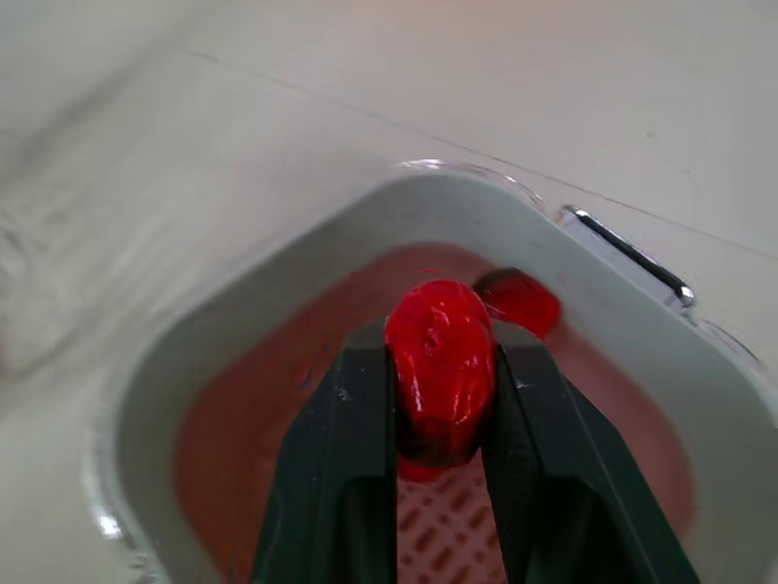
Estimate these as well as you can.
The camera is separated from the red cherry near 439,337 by 7.5cm.
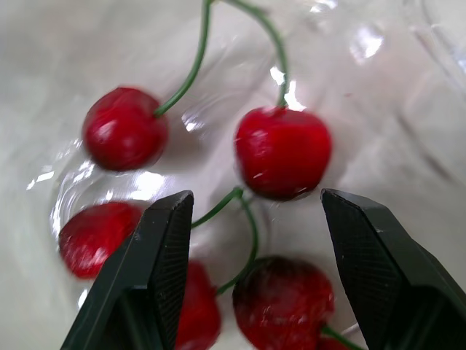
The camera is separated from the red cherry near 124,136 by 9.4cm.
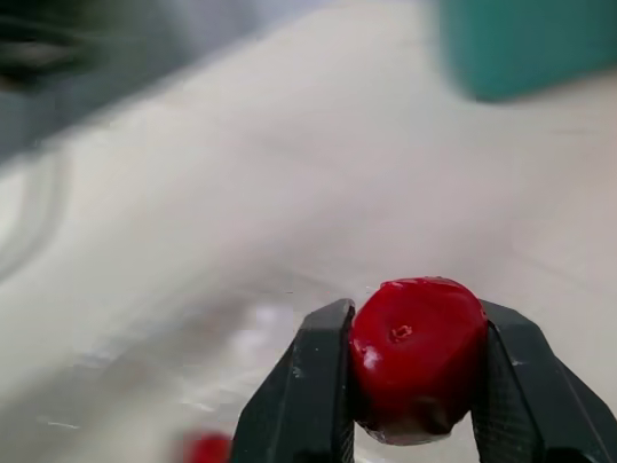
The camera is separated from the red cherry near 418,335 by 7.5cm.
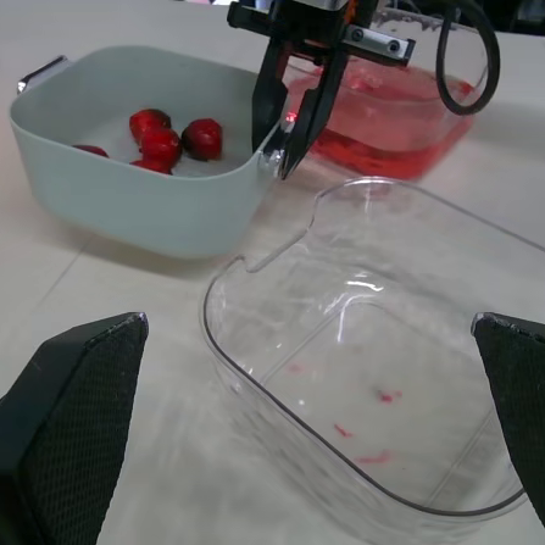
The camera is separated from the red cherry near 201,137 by 35.9cm.
